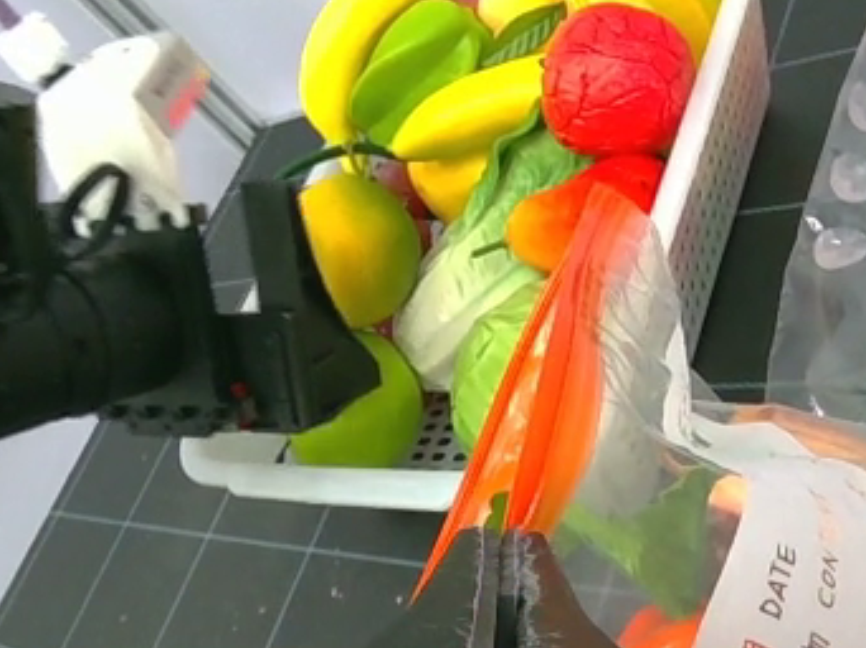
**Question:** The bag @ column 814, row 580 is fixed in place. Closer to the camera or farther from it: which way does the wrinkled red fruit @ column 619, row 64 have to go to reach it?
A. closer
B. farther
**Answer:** A.

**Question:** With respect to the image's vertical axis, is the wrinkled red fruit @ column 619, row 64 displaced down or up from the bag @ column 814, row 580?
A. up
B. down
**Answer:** A.

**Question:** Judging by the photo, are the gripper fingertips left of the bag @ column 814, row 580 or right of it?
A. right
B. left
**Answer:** B.

